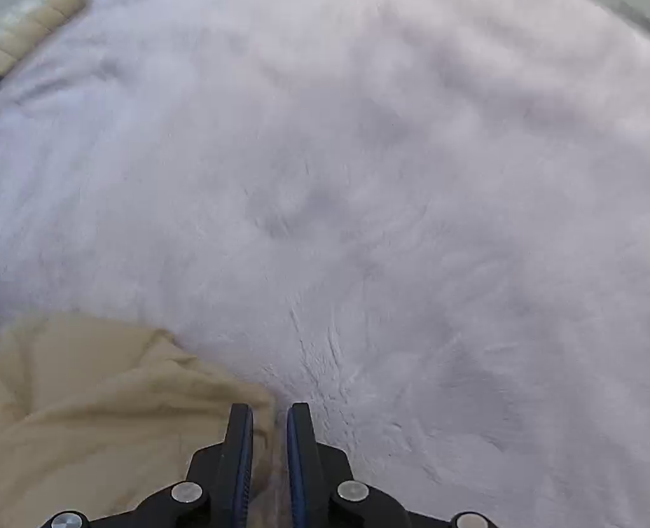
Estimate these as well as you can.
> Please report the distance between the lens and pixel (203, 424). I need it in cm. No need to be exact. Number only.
12
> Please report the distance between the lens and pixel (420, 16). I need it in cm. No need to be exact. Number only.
22
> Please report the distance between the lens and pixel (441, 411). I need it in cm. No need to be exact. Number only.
12
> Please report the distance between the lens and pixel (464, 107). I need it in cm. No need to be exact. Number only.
18
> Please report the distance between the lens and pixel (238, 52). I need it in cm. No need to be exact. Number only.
27
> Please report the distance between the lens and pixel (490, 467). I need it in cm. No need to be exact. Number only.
11
